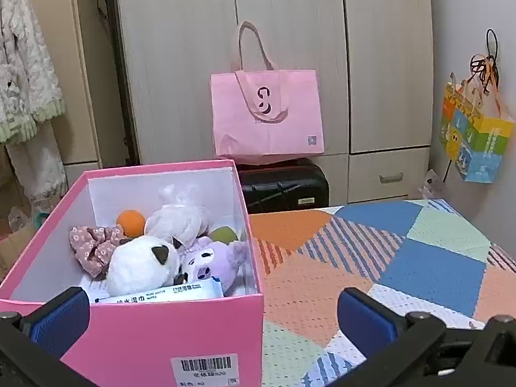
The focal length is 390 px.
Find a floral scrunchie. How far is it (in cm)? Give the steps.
Pixel: (96, 246)
Opposite edges: (97, 227), (98, 279)
Size in pixels = √((98 − 97)² + (279 − 227)²) = 52 px
Real size ≈ 6.3 cm
Distance = focal length × real size / size in pixels = 390 × 6.3 / 52 = 47.2 cm
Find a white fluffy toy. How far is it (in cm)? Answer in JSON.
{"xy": [139, 266], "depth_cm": 37.7}
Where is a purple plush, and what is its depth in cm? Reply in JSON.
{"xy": [213, 262], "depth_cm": 40.0}
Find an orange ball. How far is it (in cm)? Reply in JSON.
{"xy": [130, 221], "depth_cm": 50.8}
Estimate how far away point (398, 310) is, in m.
0.367
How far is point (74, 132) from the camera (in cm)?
131.7
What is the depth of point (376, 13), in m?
1.089
